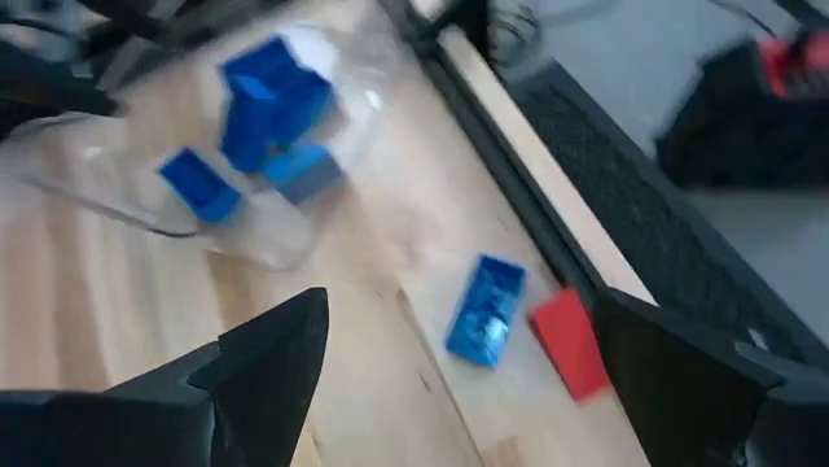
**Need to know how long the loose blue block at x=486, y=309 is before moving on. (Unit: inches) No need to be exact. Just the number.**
3

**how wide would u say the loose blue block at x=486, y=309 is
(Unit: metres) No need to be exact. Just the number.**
0.03

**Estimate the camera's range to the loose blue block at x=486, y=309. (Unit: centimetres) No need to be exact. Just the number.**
26

